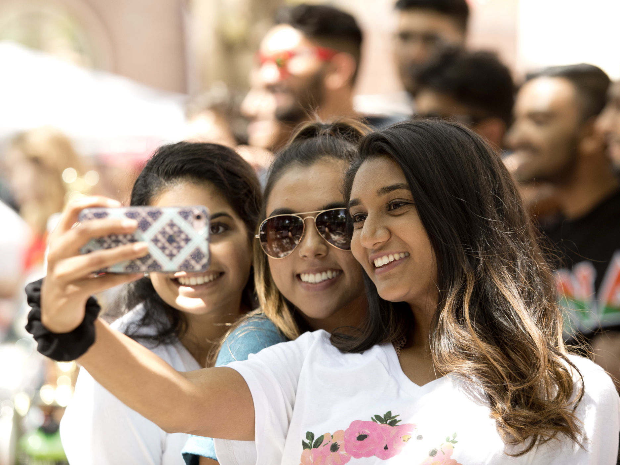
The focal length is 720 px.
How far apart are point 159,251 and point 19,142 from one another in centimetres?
482

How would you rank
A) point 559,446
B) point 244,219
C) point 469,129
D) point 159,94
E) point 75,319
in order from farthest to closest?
point 159,94 → point 244,219 → point 469,129 → point 559,446 → point 75,319

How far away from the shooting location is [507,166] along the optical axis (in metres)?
1.92

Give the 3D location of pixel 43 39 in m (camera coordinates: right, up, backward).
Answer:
(-5.51, 3.98, -14.67)

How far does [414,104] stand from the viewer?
4522 millimetres

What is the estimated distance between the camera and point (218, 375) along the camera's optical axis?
5.05 ft

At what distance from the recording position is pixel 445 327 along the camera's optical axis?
67.1 inches

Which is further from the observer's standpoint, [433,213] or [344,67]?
[344,67]

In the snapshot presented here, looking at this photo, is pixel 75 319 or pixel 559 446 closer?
pixel 75 319

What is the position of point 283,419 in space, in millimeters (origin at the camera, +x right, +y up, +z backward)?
(-62, -428, -1656)

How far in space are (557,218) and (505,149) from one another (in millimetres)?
669

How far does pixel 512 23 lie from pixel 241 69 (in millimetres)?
5452

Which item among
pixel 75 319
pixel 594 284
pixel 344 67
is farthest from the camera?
pixel 344 67

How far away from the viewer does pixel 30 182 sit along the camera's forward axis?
5.21 metres

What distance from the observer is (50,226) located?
180 inches

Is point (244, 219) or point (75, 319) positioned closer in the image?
point (75, 319)

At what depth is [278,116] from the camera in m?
4.37

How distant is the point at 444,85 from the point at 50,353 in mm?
3347

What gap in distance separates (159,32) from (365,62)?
15.4ft

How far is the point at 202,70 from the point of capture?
7970 mm

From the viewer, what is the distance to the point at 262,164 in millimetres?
3879

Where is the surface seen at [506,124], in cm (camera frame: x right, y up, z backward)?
(115, 64, -432)

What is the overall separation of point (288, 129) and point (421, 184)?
2554 millimetres
